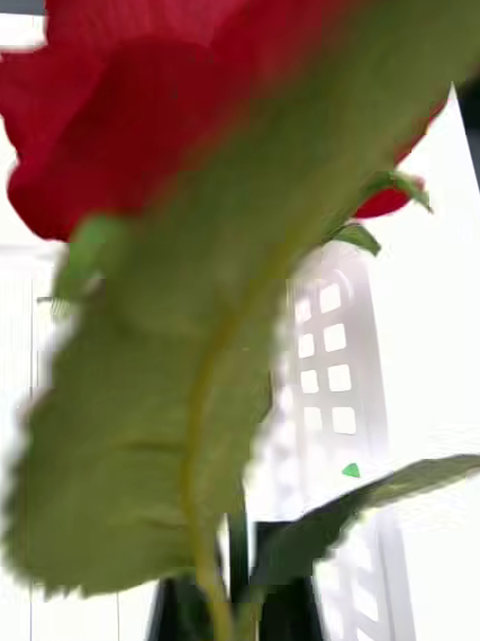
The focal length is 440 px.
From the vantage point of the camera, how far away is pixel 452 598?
1.098 feet

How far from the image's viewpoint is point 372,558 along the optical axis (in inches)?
9.81

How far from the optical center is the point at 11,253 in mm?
299

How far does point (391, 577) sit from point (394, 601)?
1.1cm

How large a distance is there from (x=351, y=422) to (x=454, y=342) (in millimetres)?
167

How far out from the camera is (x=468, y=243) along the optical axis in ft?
1.312

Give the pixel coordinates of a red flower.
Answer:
[130,124]

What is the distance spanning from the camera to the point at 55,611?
0.883 feet

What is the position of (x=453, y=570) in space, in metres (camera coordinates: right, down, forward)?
(0.162, 0.190, 0.339)

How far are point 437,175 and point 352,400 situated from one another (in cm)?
25.7

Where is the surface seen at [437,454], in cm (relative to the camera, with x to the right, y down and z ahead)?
(15.6, 10.6, 35.3)

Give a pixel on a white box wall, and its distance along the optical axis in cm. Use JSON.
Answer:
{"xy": [332, 382], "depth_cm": 28.1}

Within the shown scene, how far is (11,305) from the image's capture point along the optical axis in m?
0.295

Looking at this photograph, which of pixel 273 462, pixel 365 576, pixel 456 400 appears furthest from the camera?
pixel 456 400

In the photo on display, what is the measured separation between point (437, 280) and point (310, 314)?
0.486 ft

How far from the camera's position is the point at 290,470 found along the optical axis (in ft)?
1.042

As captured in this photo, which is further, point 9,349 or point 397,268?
point 397,268

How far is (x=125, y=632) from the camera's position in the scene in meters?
0.276

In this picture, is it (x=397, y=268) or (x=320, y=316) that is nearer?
(x=320, y=316)
